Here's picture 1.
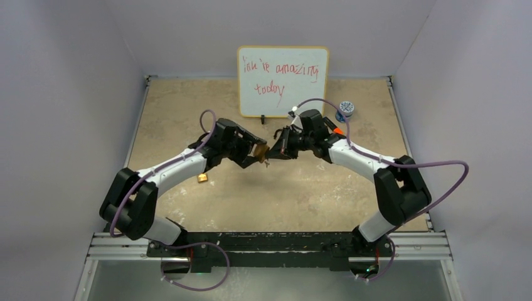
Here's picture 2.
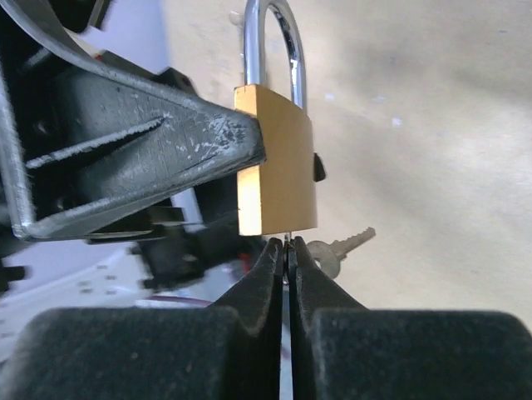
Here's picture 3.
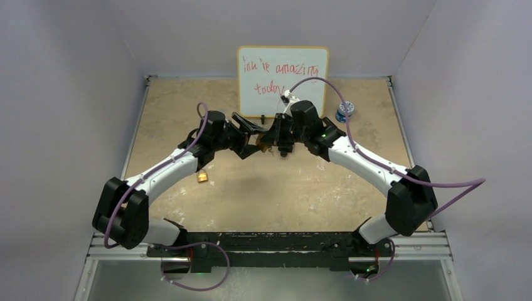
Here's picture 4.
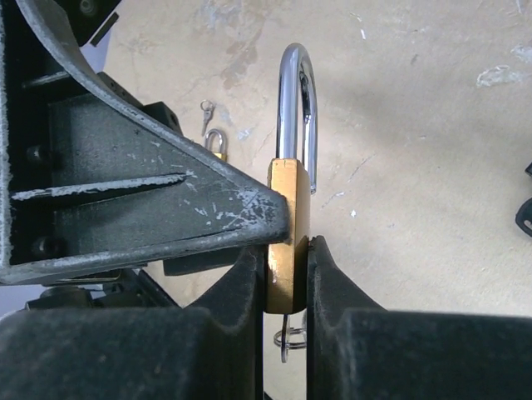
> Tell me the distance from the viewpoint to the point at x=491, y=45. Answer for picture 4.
24.7 cm.
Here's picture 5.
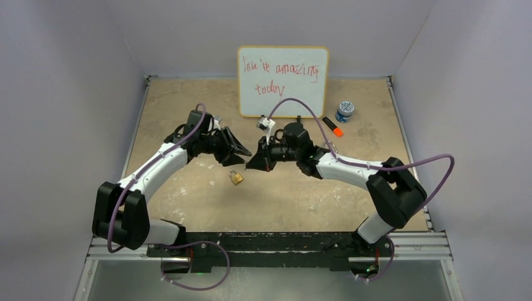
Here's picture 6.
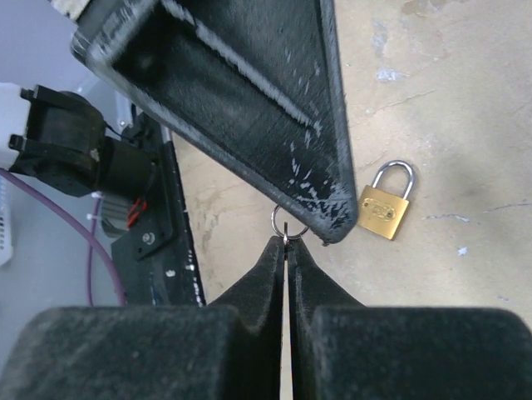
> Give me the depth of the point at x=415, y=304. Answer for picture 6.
23.9 cm.
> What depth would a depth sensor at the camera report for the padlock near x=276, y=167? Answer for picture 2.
12.2 cm.
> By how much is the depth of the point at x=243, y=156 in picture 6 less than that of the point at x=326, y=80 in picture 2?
18.7 cm.
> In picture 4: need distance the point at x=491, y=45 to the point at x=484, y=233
13.5 cm.
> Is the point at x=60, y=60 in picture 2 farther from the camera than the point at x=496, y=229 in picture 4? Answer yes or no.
No.
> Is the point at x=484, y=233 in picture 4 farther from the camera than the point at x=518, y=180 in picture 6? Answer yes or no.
Yes.
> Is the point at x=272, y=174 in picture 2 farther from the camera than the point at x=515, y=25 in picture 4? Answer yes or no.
No.
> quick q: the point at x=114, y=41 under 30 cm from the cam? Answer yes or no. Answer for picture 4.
No.
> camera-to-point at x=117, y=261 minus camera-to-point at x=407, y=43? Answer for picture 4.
-17.7 cm.
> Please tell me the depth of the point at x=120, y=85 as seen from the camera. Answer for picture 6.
8.9 cm.
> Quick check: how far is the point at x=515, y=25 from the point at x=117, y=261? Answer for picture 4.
28.7 cm.
